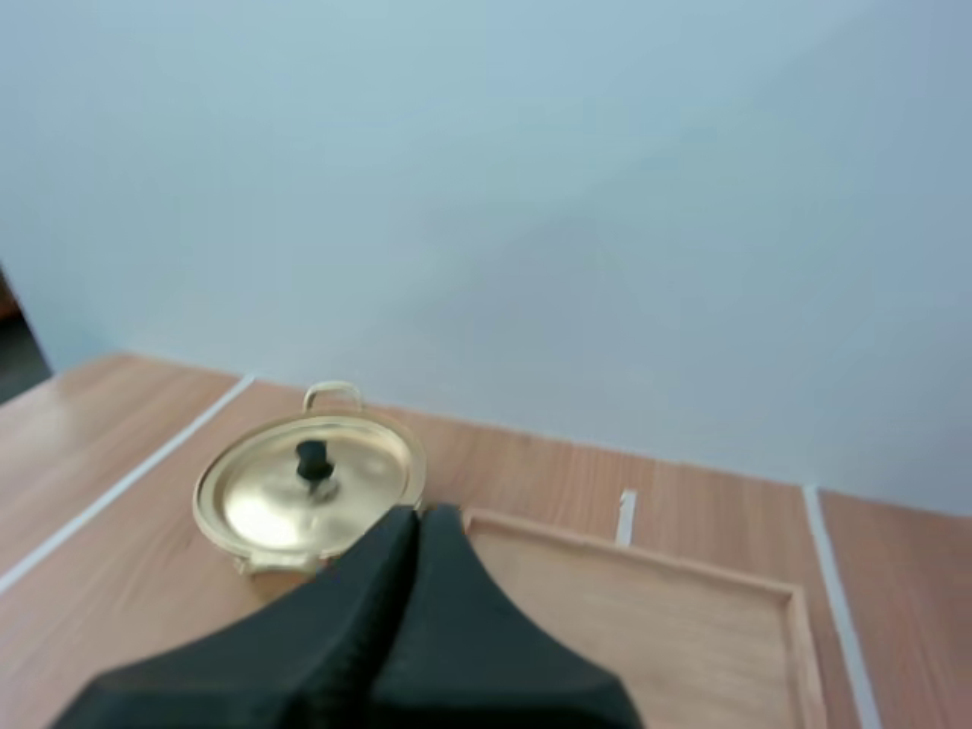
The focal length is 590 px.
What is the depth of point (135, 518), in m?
0.50
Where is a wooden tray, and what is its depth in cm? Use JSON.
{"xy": [706, 644], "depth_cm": 40.2}
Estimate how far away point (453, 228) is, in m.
0.53
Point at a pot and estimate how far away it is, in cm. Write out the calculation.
Pixel: (292, 494)
Opposite edges: (222, 548), (397, 422)
Size in pixels = sqrt((397 - 222)^2 + (548 - 422)^2) = 216 px
True size ≈ 16.9 cm
Distance = focal length * true size / size in pixels = 590 * 16.9 / 216 = 46.2 cm
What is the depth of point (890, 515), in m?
0.53
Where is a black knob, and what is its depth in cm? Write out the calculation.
Pixel: (315, 467)
Opposite edges: (313, 440), (317, 485)
Size in pixels = sqrt((317 - 313)^2 + (485 - 440)^2) = 45 px
True size ≈ 3.4 cm
Distance = focal length * true size / size in pixels = 590 * 3.4 / 45 = 44.6 cm
